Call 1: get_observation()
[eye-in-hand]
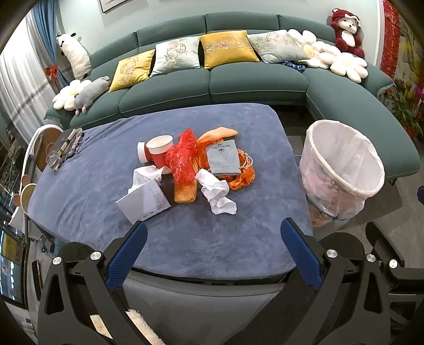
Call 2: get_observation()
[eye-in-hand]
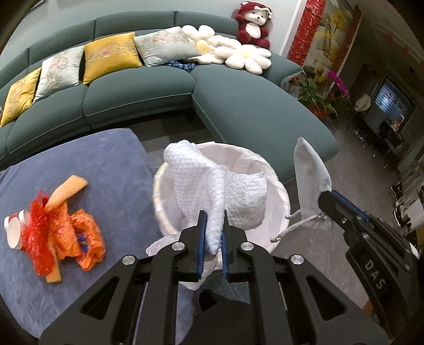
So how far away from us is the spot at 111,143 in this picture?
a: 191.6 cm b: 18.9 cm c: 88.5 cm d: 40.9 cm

d

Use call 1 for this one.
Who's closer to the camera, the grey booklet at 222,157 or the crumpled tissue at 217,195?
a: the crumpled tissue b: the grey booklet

a

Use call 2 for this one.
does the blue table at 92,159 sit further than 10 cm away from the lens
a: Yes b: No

a

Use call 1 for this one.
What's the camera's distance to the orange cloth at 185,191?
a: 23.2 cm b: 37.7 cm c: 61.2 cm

b

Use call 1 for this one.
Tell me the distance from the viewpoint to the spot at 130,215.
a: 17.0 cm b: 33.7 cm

b

